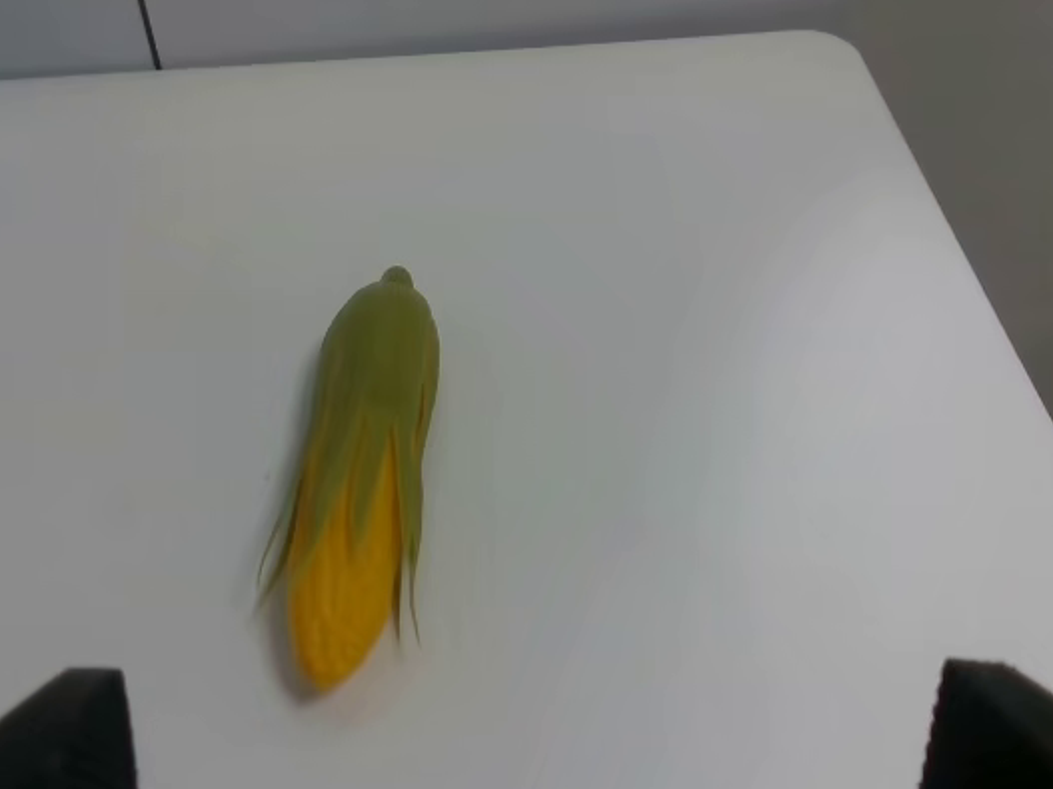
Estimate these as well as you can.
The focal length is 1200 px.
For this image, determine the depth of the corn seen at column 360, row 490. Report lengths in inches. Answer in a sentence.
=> Measured from the camera, the corn seen at column 360, row 490 is 16.9 in away.
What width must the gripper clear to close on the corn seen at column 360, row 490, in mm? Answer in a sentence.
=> The corn seen at column 360, row 490 is approximately 48 mm in width.
